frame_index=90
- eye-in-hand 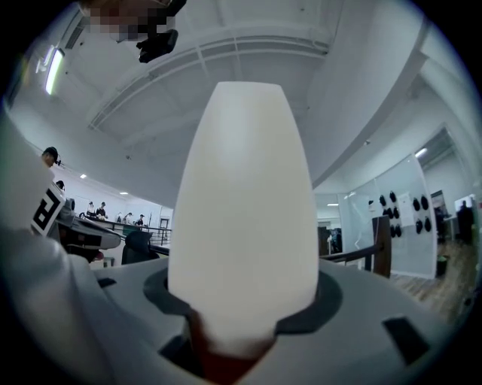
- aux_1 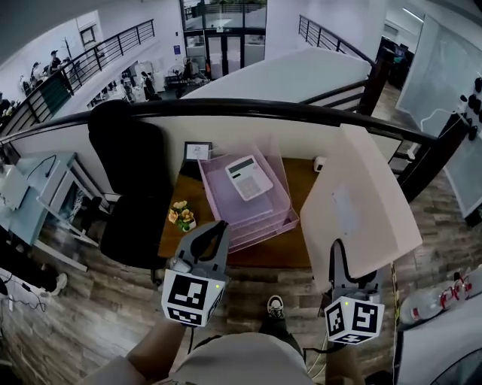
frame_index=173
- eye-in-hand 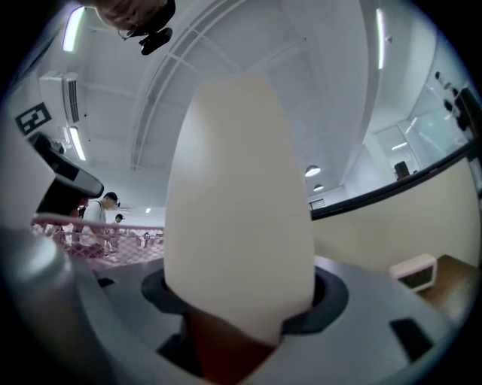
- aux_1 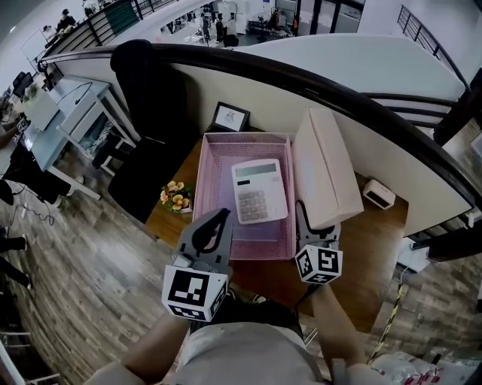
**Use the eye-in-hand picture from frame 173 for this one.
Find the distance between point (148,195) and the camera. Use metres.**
The depth is 3.56 m.

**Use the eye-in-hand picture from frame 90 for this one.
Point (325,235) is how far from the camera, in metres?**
1.91 m from the camera.

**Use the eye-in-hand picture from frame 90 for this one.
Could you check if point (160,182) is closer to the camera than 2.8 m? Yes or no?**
No.

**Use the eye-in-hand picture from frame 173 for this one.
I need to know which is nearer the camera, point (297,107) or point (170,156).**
point (297,107)

